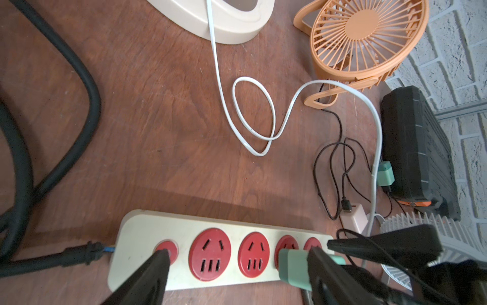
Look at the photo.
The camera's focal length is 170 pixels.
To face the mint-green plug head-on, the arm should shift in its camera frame down.
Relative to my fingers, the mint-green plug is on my right.
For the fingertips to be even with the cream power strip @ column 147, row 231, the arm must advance 1.8 cm.
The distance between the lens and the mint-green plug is 16.4 cm.
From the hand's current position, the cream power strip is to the left.
